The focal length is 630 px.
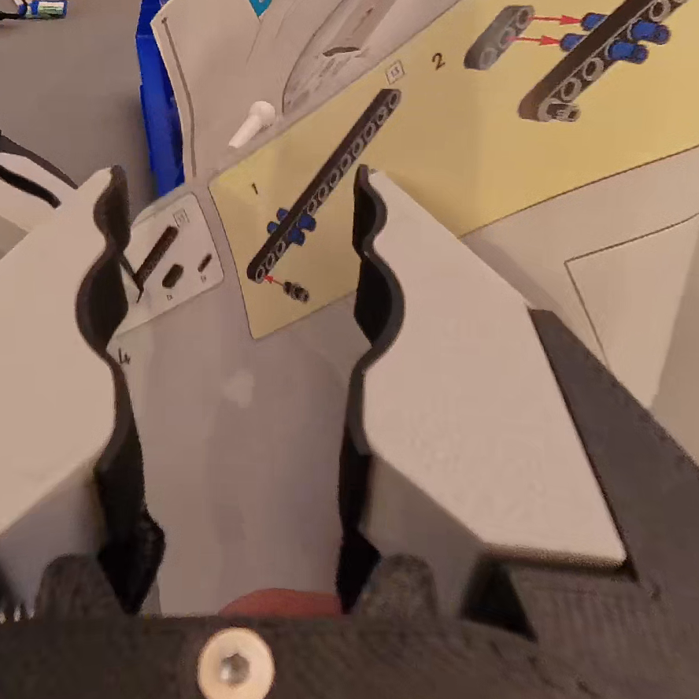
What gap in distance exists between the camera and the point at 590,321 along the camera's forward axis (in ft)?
0.440

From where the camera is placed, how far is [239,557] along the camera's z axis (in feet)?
0.585

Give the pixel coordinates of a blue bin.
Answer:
(153, 68)

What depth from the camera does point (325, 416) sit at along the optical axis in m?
0.162

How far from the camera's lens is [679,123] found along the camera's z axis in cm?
13.0

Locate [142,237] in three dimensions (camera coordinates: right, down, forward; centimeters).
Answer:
(-7.3, -4.0, 21.1)

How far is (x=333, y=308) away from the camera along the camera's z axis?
0.162 meters

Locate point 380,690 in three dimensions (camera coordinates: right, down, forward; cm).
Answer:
(0.1, 2.5, 5.5)

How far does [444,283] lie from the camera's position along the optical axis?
0.328ft

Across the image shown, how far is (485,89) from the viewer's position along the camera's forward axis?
14.3 cm

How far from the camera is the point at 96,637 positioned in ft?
0.176
